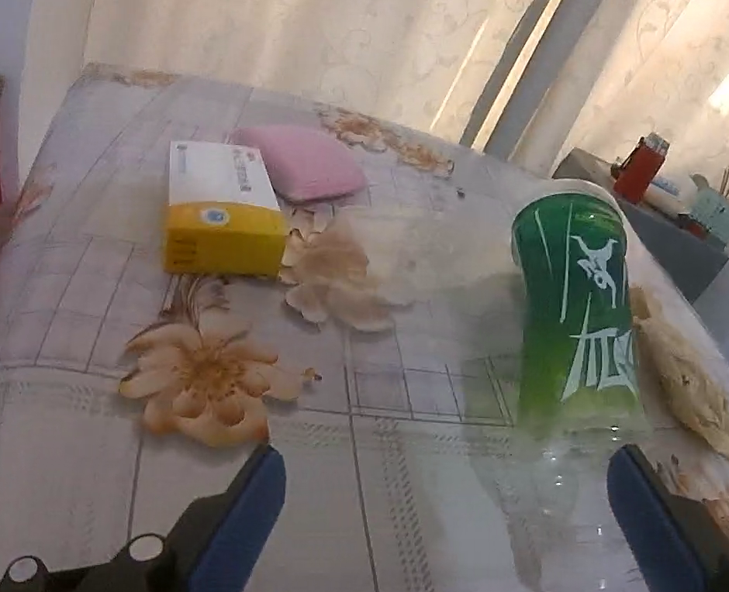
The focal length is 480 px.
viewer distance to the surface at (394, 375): 25.7 cm.
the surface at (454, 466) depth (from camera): 22.1 cm.
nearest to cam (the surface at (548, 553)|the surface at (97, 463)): The surface at (97, 463).
